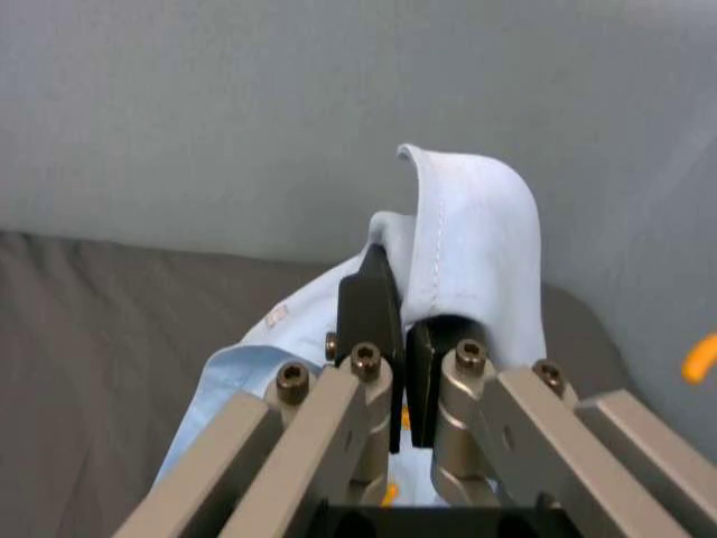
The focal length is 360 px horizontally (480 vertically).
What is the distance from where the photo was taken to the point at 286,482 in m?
0.061

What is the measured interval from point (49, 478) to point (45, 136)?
297 millimetres

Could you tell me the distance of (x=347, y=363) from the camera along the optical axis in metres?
0.095

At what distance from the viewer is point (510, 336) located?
0.399 ft

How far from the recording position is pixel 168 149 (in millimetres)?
454

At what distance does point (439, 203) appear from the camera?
0.400 feet

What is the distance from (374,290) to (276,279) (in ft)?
1.368

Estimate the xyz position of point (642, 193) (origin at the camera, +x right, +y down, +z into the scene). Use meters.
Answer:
(0.425, -0.086, 0.523)

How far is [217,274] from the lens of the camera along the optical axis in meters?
0.508

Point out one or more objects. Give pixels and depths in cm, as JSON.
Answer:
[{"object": "light blue shirt", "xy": [472, 235], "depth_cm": 11.9}]

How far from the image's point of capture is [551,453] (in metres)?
0.066

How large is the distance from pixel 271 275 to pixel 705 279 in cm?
59.0

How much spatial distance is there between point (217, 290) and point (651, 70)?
1.900 ft

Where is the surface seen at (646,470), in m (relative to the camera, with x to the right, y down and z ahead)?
(0.054, 0.027, 0.066)

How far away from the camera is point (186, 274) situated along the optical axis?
505 millimetres

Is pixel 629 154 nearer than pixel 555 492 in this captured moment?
No

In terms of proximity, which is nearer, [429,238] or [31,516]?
[429,238]

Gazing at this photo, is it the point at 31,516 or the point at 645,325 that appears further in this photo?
the point at 645,325
